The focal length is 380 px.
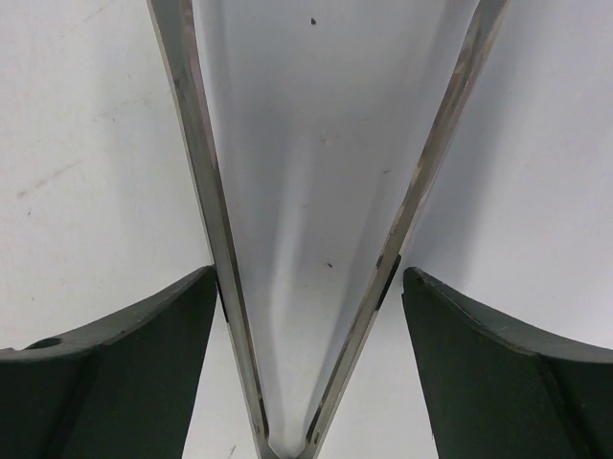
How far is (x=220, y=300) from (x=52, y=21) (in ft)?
0.38

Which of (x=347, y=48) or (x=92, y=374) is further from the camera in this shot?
(x=347, y=48)

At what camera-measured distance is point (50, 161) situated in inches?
5.48

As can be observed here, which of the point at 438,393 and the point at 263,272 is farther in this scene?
the point at 263,272

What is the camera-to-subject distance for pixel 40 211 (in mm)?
147

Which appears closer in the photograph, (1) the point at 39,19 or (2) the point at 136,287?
(1) the point at 39,19

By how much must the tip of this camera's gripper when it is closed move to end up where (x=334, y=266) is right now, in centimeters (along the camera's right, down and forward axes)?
(1.1, -0.3, 0.1)

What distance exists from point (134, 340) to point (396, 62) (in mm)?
110

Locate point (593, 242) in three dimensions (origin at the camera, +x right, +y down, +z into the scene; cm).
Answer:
(10.8, 0.4, 14.1)

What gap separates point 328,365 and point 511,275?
8.7 cm

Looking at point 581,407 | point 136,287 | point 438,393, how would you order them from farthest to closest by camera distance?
1. point 136,287
2. point 438,393
3. point 581,407

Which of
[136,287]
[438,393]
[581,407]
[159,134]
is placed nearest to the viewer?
[581,407]

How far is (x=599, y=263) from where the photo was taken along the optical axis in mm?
145

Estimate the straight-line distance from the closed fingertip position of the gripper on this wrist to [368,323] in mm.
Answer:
35

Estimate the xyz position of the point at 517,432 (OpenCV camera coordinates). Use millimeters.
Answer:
(39, 38, 69)

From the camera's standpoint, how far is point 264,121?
130 mm

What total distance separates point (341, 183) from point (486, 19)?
0.07 meters

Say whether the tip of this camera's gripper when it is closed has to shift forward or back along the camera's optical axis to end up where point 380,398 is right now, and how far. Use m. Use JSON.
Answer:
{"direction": "forward", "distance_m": 0.026}

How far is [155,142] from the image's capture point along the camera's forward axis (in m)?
0.14

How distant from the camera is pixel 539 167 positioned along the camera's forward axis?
0.13 metres

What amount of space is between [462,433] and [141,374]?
0.255ft

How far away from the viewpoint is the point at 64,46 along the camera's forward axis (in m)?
0.12

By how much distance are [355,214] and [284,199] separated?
27 mm

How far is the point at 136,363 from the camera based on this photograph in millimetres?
82

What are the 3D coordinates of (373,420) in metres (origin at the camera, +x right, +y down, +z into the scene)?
(0.030, 0.092, 0.181)

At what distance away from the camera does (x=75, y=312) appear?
16.5 centimetres

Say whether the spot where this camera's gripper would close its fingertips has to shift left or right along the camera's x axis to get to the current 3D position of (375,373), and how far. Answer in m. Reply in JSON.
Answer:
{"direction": "right", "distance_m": 0.031}
